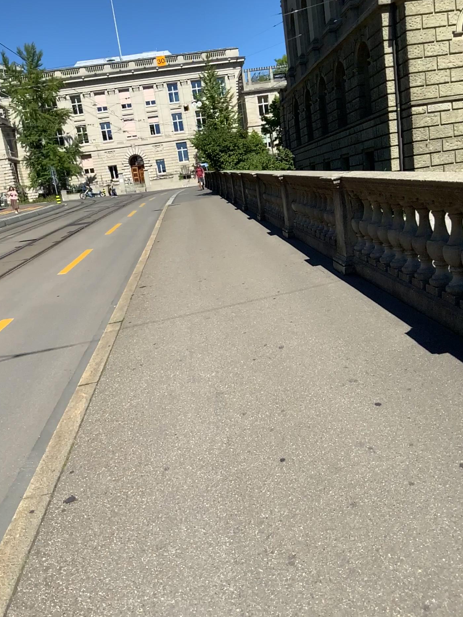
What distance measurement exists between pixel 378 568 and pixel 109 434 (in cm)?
177

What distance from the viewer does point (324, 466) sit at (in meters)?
2.39

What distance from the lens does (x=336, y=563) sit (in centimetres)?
184

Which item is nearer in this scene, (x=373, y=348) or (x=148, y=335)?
(x=373, y=348)

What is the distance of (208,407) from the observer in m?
3.19

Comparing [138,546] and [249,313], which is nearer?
[138,546]

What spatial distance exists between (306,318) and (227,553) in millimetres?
2765

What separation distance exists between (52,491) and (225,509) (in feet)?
3.05

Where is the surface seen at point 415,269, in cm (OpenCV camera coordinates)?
(148, -31, 422)

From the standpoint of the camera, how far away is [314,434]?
8.79ft

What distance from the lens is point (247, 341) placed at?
167 inches

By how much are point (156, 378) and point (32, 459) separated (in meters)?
0.99

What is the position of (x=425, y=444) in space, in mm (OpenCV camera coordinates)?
(893, 627, 2424)

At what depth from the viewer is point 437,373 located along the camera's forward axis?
123 inches

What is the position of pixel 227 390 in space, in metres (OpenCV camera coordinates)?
(-0.02, 0.53, 3.39)

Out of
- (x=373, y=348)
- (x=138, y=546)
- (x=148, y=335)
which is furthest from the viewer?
(x=148, y=335)

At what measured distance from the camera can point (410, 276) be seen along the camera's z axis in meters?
4.29

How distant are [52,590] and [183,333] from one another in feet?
9.27

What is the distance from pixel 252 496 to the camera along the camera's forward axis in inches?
89.9

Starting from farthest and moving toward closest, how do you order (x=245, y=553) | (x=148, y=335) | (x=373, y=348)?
(x=148, y=335), (x=373, y=348), (x=245, y=553)

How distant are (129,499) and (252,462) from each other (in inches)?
23.6

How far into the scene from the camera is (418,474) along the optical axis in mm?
2226
